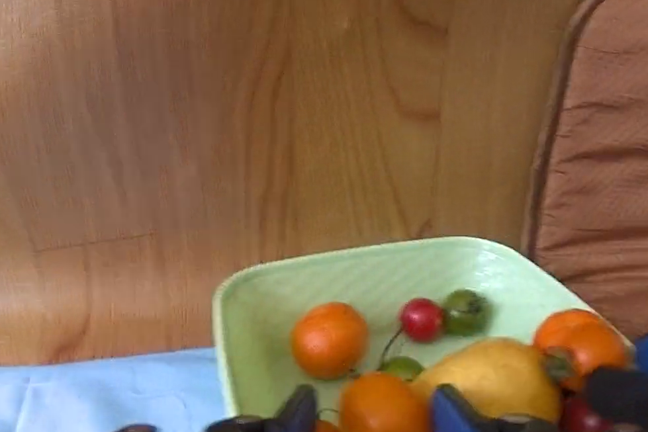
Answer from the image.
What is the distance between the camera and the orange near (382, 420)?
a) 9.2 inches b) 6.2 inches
b
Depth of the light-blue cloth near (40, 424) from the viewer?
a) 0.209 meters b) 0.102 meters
a
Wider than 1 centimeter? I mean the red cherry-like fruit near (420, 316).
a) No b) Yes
b
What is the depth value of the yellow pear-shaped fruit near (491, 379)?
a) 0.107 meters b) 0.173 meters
b
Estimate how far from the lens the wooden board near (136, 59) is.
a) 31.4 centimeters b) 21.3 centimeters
b
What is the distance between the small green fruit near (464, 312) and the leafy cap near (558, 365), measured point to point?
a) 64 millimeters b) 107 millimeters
b
